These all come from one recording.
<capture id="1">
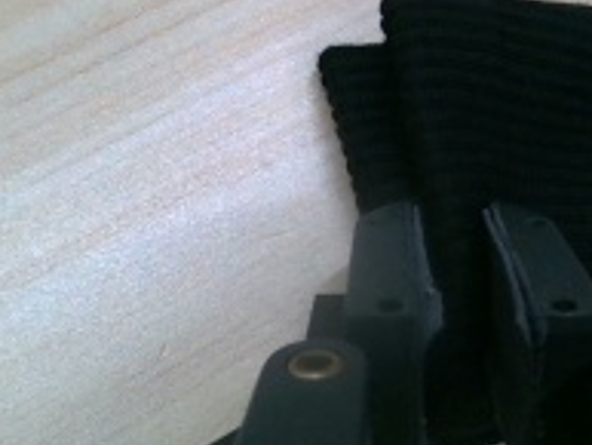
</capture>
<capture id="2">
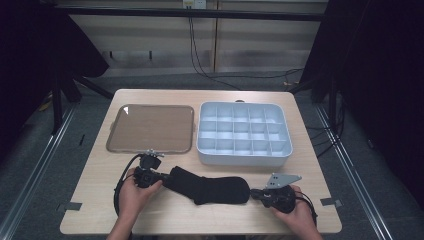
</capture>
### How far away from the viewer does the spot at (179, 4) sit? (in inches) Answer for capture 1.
about 4.9 inches

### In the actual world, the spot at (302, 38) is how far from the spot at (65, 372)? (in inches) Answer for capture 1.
about 2.8 inches

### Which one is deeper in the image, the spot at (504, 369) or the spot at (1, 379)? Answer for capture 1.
the spot at (1, 379)

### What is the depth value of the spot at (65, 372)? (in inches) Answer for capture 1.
about 4.3 inches

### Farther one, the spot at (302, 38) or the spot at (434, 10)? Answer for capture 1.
the spot at (302, 38)

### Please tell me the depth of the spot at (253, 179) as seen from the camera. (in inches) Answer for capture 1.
about 4.7 inches

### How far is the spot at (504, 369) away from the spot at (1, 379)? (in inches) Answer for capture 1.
about 2.9 inches

